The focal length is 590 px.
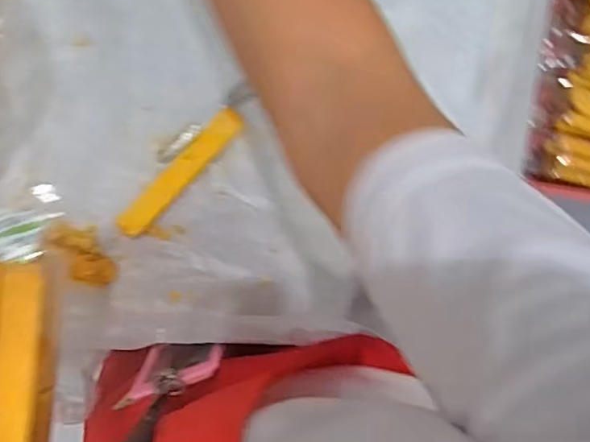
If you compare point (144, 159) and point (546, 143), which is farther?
point (546, 143)

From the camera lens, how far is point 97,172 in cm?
47.8

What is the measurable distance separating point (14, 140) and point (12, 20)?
0.293 ft

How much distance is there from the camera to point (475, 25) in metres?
0.445

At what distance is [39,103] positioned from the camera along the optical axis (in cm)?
46.8

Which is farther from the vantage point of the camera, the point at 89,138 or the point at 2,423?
the point at 89,138

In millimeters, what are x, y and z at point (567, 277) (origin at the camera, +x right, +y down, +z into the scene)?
(78, 16, 166)

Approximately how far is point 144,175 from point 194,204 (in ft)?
0.152

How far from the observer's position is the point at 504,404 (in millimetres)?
157

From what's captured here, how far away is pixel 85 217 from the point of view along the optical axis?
1.562 ft

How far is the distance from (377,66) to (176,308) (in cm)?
28.2

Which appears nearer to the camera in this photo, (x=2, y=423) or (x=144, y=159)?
(x=2, y=423)

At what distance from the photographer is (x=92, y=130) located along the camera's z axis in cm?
47.4

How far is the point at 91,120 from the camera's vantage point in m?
0.473

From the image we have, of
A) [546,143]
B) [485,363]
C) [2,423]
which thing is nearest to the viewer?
[485,363]

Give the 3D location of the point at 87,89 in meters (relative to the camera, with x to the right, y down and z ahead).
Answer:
(-0.160, -0.102, 0.470)

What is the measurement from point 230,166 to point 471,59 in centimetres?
20.6

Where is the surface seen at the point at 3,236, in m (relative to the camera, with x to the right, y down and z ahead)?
(-0.144, 0.007, 0.306)

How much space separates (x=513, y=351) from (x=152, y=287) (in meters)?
0.367

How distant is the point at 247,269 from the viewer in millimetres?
482

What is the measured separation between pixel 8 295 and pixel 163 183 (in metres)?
0.177

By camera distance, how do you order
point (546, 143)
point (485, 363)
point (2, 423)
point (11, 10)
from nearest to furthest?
point (485, 363), point (2, 423), point (11, 10), point (546, 143)

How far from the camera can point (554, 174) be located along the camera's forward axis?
0.910 meters
